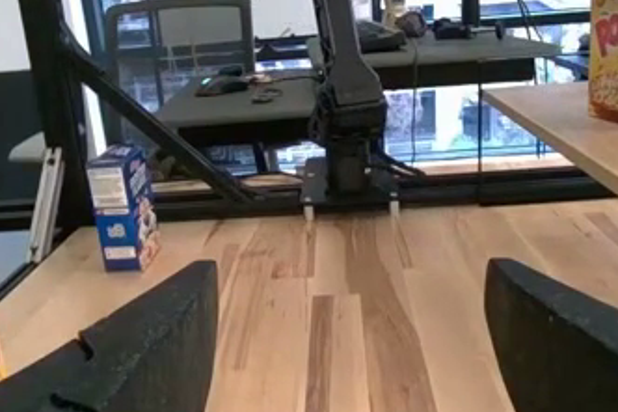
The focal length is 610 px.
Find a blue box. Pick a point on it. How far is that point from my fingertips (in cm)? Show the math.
Where the fingertips would meet: at (361, 283), depth: about 10.9 cm
Blue box: at (118, 172), depth: about 61.8 cm
Forward = object depth - fingertip depth = 61.8 - 10.9 = 50.9 cm
Right of the fingertips: about -19.9 cm
Down from the fingertips: about -2.6 cm
Straight-line distance = sqrt(forward^2 + right^2 + down^2) = sqrt(50.9^2 + (-19.9)^2 + (-2.6)^2) = 54.7 cm
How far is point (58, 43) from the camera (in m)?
0.733
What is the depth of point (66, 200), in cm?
78.9
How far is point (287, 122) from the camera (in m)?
1.147
